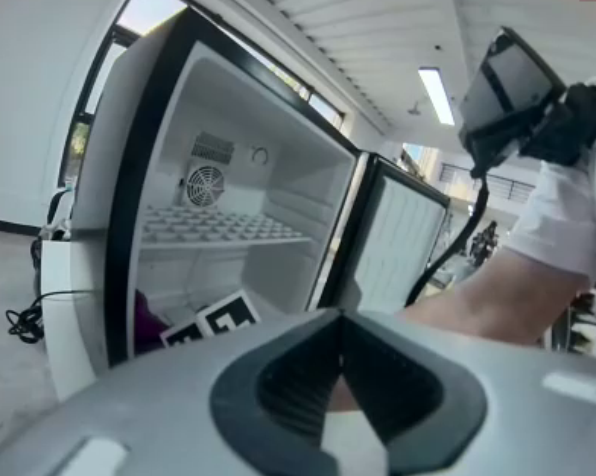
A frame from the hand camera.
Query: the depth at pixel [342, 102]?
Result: The distance from the camera to pixel [342, 102] comes out to 3.215 m.
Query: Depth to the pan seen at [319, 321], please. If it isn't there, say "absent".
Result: absent
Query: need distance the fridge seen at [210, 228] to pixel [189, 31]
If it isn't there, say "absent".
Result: distance from the fridge seen at [210, 228] to pixel [189, 31] is roughly 0.257 m
